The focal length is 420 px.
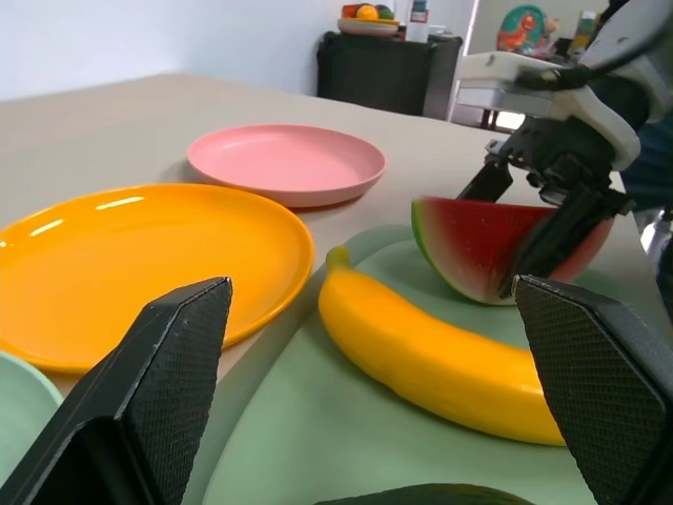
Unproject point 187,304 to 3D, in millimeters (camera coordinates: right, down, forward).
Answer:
(-28, 9, 77)

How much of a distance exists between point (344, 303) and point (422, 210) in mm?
74

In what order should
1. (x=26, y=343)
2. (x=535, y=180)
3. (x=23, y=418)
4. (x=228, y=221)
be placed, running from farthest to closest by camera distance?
1. (x=228, y=221)
2. (x=535, y=180)
3. (x=26, y=343)
4. (x=23, y=418)

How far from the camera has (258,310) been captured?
229 mm

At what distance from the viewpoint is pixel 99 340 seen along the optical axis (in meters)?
0.204

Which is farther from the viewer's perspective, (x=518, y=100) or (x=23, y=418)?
(x=518, y=100)

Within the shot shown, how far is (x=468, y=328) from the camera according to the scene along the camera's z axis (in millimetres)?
234

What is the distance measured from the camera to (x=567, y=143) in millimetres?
228

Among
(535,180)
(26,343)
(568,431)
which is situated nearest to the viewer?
(568,431)

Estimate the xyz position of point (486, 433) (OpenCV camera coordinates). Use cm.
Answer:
(6.4, 7.6, 17.6)

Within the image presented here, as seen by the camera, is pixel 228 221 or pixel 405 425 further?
pixel 228 221

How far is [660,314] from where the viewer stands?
261mm

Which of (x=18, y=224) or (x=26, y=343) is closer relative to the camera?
(x=26, y=343)

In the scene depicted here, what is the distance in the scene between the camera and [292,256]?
0.276 m

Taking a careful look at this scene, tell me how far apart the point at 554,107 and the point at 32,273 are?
319mm

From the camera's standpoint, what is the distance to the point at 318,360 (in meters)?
0.208

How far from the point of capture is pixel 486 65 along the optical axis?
21.9cm

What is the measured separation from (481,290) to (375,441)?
116 millimetres

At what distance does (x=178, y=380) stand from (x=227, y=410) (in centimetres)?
12.2

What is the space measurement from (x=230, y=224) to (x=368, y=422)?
0.194m

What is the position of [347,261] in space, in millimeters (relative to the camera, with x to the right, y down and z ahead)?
(6, 3, 237)

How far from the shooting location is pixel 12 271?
24.5 centimetres

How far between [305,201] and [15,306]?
0.685 feet
